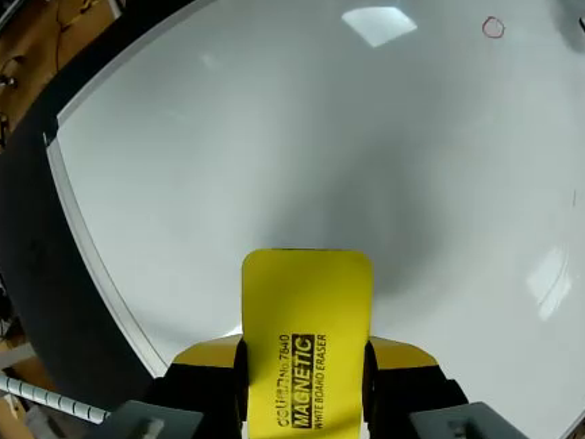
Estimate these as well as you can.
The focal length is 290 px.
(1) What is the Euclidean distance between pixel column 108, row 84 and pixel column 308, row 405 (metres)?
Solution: 0.251 metres.
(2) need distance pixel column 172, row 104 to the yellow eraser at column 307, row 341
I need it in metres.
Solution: 0.168 metres.
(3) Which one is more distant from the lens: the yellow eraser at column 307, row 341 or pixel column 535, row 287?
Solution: Pixel column 535, row 287.
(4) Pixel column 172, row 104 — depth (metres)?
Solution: 0.171 metres.
